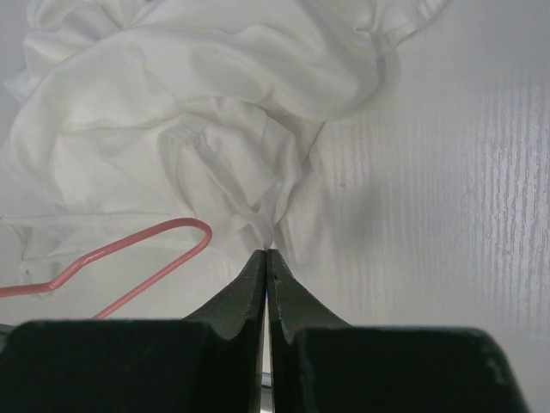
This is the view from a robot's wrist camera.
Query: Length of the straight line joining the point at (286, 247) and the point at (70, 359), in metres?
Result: About 0.184 m
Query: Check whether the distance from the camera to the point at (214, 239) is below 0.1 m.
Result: No
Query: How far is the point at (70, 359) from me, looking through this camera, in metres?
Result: About 0.031 m
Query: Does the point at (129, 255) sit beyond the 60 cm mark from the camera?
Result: No
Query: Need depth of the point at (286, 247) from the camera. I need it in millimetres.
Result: About 213 mm
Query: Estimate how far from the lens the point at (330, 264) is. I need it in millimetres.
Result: About 204 mm
